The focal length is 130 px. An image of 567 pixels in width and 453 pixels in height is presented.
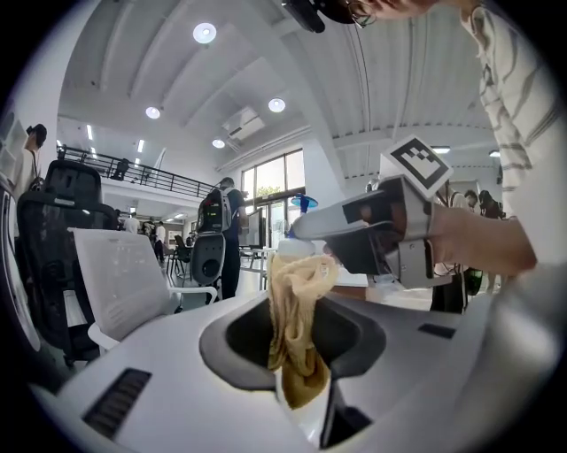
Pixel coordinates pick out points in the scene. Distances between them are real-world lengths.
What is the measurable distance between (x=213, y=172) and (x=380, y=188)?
286.17 inches

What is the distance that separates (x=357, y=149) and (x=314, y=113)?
4.882 ft

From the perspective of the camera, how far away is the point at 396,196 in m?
0.104

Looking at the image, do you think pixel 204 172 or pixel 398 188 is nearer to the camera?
pixel 398 188

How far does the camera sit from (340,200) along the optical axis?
12.728ft

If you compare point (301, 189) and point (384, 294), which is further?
point (301, 189)

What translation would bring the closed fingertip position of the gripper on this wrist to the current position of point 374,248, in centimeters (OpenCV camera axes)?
(10.0, -2.7, 3.5)

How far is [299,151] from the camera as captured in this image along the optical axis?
485.0 centimetres

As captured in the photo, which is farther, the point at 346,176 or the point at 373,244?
the point at 346,176

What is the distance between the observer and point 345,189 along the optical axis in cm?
381.9

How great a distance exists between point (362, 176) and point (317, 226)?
4.368m

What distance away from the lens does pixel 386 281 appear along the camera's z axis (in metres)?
2.556

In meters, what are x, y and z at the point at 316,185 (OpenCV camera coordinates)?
(1.026, -1.347, 4.248)

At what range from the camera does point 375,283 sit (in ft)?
8.764

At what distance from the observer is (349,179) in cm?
374.5

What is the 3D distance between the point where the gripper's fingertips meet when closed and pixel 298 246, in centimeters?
4.4

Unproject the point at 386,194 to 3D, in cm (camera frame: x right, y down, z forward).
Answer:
(9.7, -3.1, 10.9)

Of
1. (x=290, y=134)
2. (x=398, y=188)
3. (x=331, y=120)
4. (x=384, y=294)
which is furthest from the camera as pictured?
(x=290, y=134)

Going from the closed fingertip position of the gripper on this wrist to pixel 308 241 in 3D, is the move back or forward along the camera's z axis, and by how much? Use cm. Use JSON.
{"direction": "forward", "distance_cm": 3.6}

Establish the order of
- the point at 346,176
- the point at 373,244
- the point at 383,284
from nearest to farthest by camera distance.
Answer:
the point at 373,244
the point at 383,284
the point at 346,176

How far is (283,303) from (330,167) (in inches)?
182.65

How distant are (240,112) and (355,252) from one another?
18.040ft

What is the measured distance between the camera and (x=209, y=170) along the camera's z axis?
5666 millimetres

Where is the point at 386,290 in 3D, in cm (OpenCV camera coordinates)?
(209.0, 133.8, 222.9)

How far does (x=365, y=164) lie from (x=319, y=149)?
192.6 centimetres

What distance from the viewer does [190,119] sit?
12.184 ft

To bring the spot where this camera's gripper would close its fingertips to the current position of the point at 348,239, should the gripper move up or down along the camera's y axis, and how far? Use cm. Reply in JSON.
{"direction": "up", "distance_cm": 3.8}
